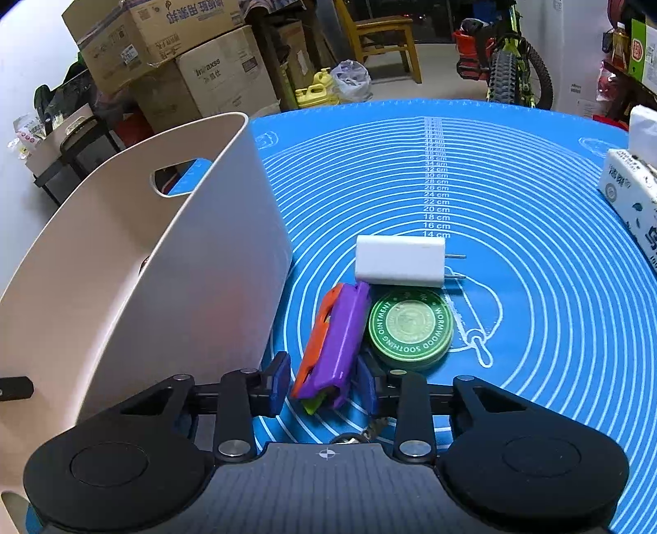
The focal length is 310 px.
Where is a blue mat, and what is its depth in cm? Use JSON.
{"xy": [534, 246], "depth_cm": 18.9}
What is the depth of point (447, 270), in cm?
19.8
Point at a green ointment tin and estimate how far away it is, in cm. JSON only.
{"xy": [410, 326], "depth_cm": 16.3}
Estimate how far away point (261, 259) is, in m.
0.176
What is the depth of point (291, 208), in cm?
27.8
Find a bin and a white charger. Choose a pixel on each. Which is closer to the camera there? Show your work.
Bin: pixel (184, 267), depth ≈ 10.9 cm
White charger: pixel (400, 261), depth ≈ 16.1 cm
Depths: 10.9 < 16.1
Closer: bin
